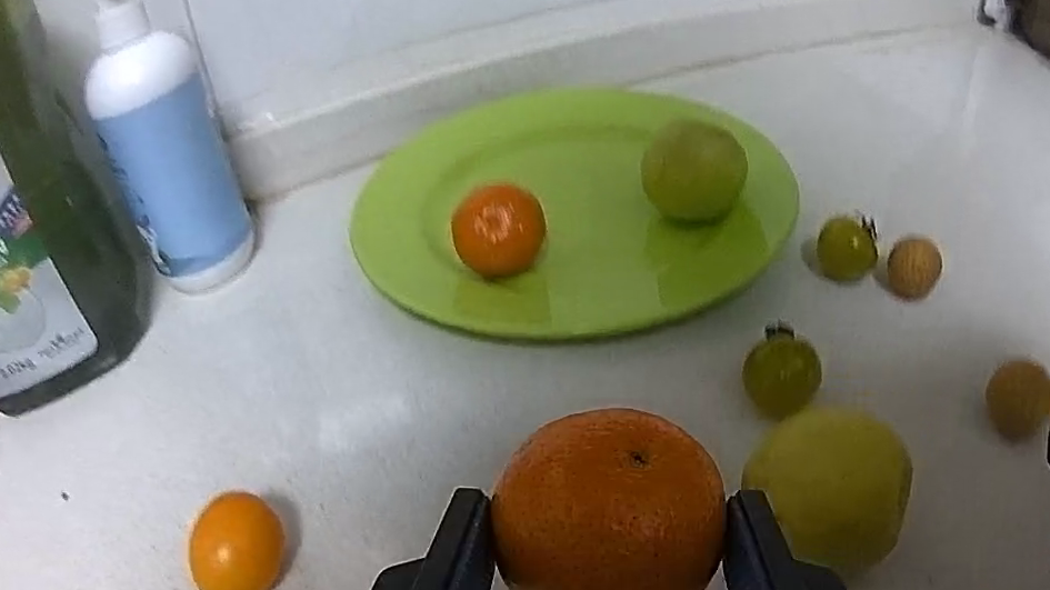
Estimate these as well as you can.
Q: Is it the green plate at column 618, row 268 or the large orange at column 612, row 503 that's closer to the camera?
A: The large orange.
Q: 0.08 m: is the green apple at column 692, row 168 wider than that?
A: No.
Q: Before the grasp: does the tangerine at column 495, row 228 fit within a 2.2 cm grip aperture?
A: No.
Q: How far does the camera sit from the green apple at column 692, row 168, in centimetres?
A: 30.0 cm.
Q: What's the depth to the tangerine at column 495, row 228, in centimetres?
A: 28.3 cm.
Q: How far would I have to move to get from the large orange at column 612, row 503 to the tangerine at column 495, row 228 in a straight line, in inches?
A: 7.8 in.
